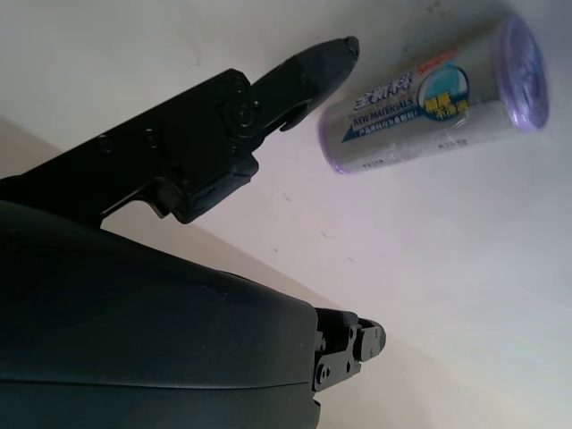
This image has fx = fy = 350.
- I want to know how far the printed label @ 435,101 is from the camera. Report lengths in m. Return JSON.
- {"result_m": 0.171}
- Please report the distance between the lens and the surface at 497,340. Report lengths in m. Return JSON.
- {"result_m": 0.436}
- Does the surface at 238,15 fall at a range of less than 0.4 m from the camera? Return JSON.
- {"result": true}
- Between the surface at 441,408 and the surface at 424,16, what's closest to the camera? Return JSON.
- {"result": "surface at 424,16"}
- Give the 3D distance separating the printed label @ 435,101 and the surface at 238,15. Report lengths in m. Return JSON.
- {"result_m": 0.147}
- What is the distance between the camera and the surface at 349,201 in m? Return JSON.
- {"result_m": 0.345}
